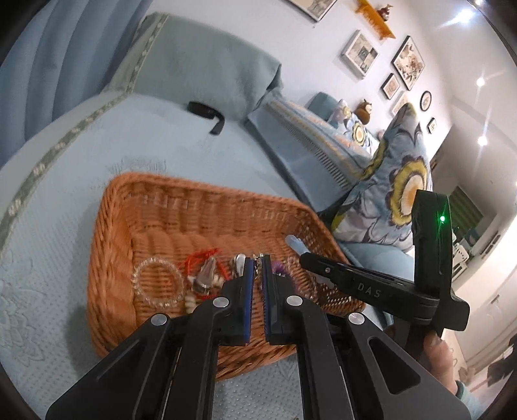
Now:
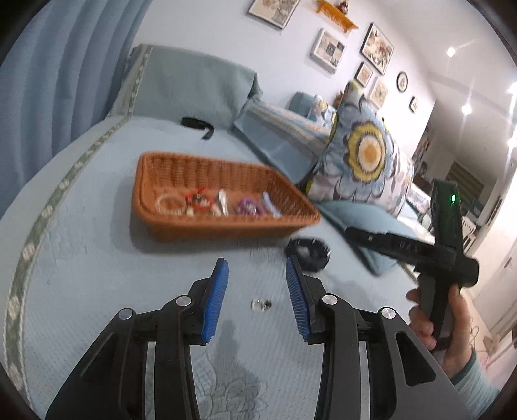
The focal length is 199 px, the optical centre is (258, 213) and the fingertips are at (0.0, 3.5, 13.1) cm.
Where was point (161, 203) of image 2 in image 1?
[142, 278]
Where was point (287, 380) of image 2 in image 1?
out of view
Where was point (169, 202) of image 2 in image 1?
[157, 274]
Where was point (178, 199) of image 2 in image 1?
[172, 271]
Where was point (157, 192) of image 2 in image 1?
[136, 246]
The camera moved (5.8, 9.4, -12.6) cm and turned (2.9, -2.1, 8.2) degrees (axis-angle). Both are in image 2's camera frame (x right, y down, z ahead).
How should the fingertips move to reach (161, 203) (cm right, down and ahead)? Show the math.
Same point in image 1: (142, 278)
Lens distortion: too large to triangulate
Depth ≈ 27.7 cm
Right of the camera ≈ -14.8 cm
Down from the camera ≈ -1.6 cm
From the fingertips = (right, down, depth) - fingertips = (-14.8, -1.6, 27.7) - (0.0, 3.5, 13.1) = (-14.8, -5.1, 14.6) cm
Between the fingers? no
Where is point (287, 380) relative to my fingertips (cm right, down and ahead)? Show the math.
Same point in image 1: out of view, so can't triangulate
Depth ≈ 14.7 cm
Right of the camera ≈ 2.9 cm
Down from the camera ≈ 17.0 cm
From the fingertips = (right, down, depth) - fingertips = (2.9, 17.0, 14.7) - (0.0, 3.5, 13.1) = (2.9, 13.5, 1.6) cm
Between the fingers? no
